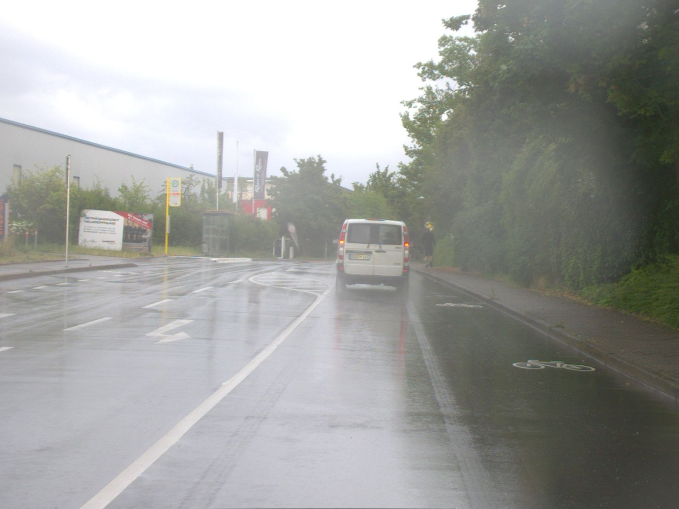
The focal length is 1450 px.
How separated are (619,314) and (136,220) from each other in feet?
135

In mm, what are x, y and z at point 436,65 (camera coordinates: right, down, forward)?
(5014, -9685, 74854)

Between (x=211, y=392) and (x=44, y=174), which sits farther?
(x=44, y=174)

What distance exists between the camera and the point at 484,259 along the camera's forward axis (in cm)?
5192

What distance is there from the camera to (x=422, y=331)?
1395 inches

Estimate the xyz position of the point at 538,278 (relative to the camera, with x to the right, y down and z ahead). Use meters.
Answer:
(5.32, 0.62, 38.95)

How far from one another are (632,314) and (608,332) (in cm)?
437

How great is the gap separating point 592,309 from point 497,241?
19570 millimetres

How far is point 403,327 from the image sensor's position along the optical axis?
3560cm

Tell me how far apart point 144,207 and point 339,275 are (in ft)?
134

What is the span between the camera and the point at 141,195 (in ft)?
254

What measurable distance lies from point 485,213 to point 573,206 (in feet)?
57.7

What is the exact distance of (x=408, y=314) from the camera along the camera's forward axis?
1404 inches

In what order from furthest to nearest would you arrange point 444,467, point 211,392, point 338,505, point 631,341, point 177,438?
point 631,341 > point 211,392 > point 177,438 > point 444,467 > point 338,505

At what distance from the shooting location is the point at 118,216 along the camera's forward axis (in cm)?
6509

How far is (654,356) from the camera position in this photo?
18.5 m

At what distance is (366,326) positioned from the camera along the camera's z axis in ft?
117

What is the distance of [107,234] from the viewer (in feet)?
213

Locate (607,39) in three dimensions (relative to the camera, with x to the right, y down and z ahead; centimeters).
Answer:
(444, -353, 2406)

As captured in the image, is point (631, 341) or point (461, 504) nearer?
point (461, 504)

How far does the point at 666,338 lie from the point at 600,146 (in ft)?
18.7

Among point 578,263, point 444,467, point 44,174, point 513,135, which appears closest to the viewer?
point 444,467

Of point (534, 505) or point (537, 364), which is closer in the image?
point (534, 505)
